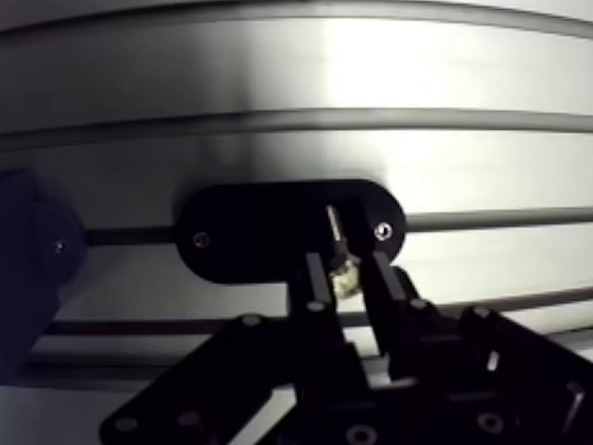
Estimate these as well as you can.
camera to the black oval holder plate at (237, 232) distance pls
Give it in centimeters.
About 21.1 centimeters.

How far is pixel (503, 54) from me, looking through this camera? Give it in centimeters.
Close to 20.9 centimeters.

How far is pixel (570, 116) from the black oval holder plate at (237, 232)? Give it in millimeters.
Straight line: 184 millimeters.

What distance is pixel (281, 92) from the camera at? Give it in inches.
That's 8.1 inches.

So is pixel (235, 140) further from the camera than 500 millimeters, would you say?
No

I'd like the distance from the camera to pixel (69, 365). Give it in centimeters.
Approximately 24.2 centimeters.

